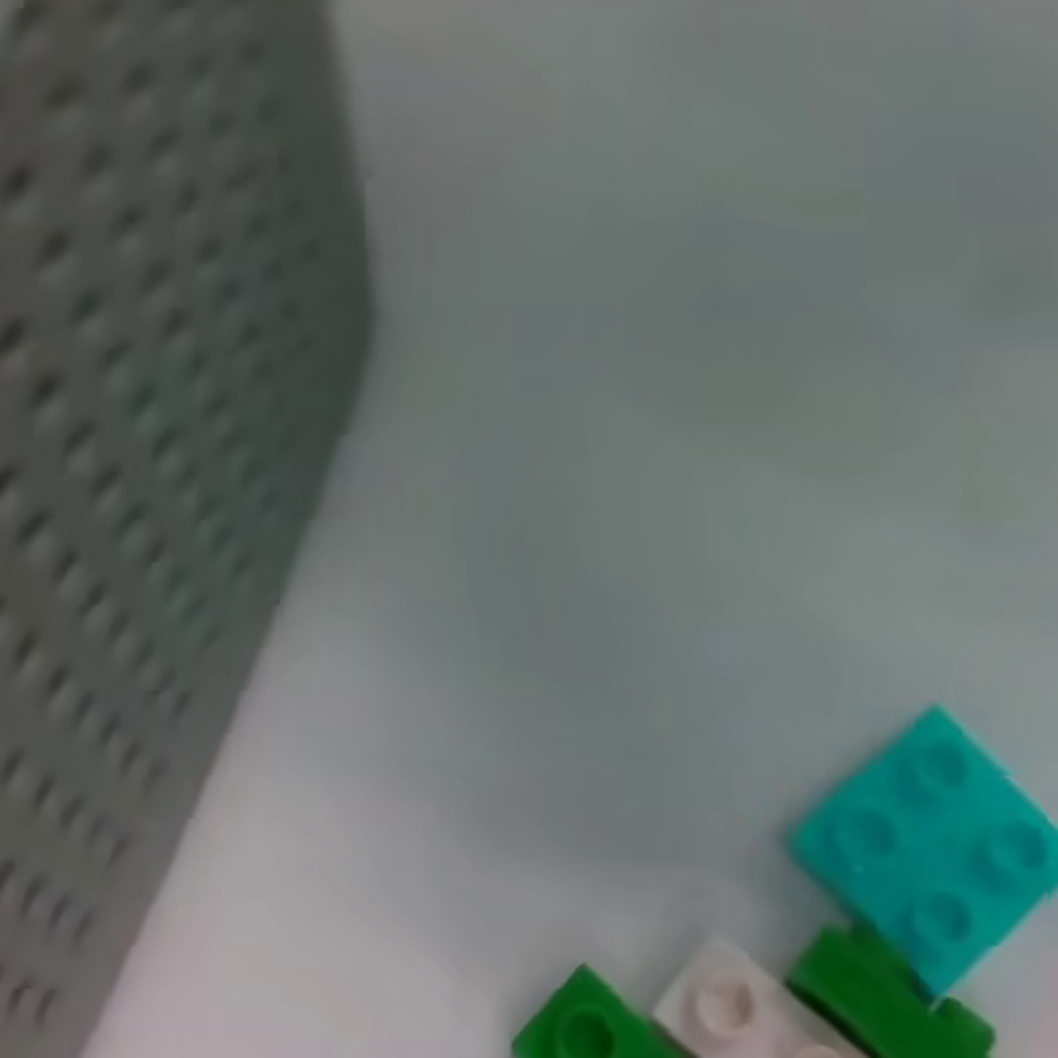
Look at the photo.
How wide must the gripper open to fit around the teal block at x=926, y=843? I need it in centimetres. I'd estimate 3.0 centimetres.
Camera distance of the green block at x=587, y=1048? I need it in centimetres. The green block at x=587, y=1048 sits about 22.6 centimetres away.
